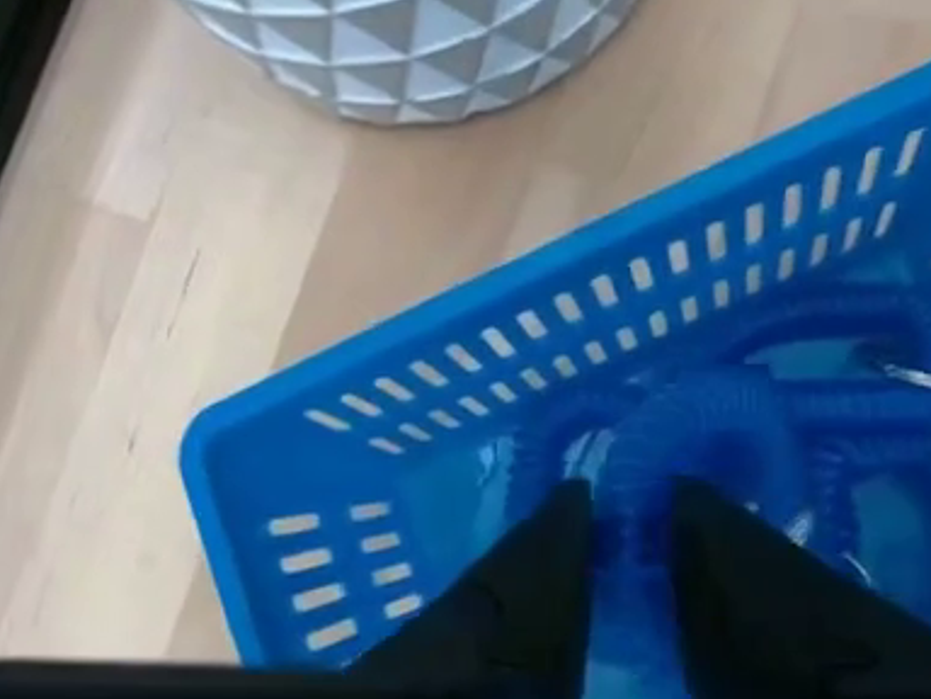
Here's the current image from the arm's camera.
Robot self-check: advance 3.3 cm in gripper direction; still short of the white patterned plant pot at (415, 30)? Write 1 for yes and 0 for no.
1
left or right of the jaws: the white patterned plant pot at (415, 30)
Easy: left.
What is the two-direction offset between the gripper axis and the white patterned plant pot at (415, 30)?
Go 3.5 cm to the left and 6.8 cm up.
